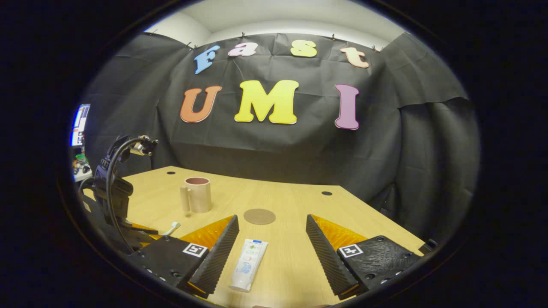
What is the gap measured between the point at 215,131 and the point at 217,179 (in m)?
0.336

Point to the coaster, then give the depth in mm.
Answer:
(259, 216), 382 mm

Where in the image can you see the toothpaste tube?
[248, 262]

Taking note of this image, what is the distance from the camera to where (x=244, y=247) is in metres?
0.222

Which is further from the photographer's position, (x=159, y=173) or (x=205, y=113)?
(x=205, y=113)

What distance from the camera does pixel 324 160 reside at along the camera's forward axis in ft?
2.353

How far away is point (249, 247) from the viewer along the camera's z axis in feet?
0.733

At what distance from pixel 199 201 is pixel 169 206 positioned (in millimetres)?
130

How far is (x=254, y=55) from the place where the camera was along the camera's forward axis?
766 mm

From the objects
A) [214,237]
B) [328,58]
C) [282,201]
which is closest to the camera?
[214,237]

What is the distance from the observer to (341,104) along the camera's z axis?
64.9 centimetres

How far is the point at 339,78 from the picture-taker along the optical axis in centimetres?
66.5

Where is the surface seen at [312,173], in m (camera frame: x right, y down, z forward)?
(0.203, 0.098, 0.740)

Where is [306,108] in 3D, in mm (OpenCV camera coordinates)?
(174, -314, 712)

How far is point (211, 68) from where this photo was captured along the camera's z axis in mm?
814

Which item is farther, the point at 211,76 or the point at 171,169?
the point at 211,76

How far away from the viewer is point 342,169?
706mm

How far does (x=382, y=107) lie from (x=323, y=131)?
46.0 cm

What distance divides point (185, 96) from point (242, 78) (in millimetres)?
512
